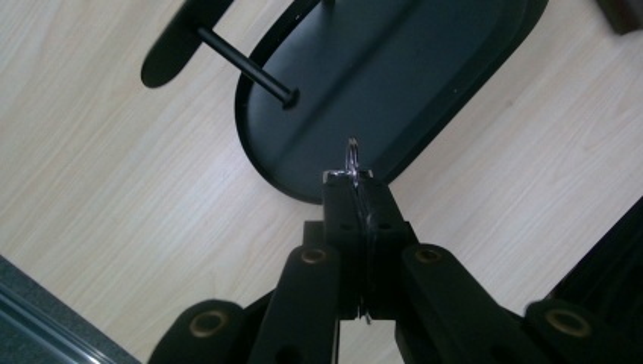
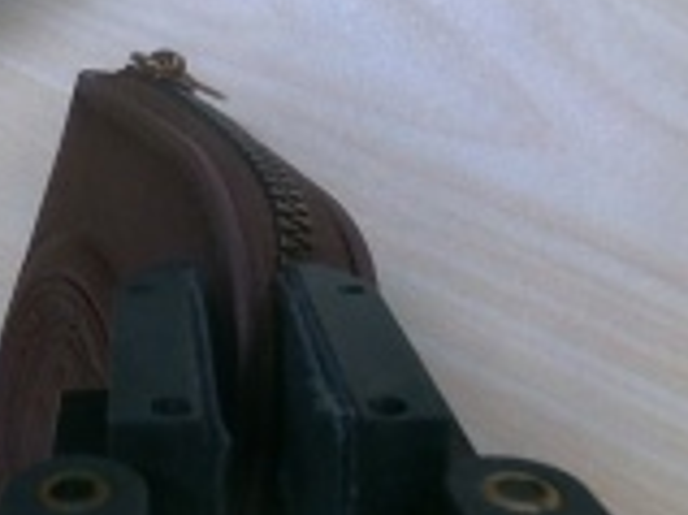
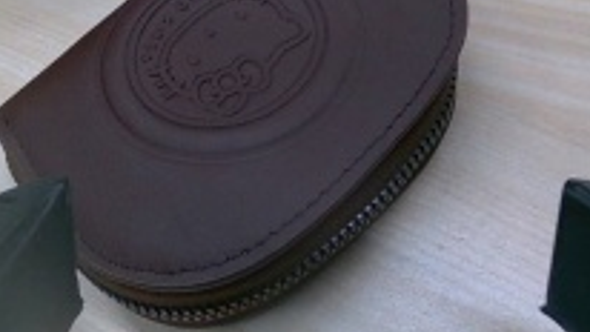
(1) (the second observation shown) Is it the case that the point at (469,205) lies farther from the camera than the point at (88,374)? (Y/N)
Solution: Y
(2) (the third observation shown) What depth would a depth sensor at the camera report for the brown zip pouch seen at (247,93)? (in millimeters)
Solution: About 139 millimeters from the camera.
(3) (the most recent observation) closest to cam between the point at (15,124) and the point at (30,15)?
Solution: That would be the point at (15,124).
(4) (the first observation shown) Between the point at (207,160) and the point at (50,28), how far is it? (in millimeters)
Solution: roughly 169 millimeters
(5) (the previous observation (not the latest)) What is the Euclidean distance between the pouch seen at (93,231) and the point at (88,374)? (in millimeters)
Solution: The distance is about 22 millimeters.
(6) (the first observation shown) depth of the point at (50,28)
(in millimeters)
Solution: 276 millimeters or so.
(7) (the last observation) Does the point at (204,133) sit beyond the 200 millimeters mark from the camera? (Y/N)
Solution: N
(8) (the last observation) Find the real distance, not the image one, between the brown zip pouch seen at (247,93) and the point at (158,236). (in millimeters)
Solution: approx 38 millimeters
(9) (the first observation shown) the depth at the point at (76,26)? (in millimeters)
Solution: Roughly 276 millimeters.
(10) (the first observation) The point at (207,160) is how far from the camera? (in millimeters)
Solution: Maybe 292 millimeters.
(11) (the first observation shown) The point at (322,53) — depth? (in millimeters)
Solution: About 283 millimeters.
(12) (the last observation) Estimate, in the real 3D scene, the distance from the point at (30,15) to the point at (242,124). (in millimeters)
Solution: approx 111 millimeters
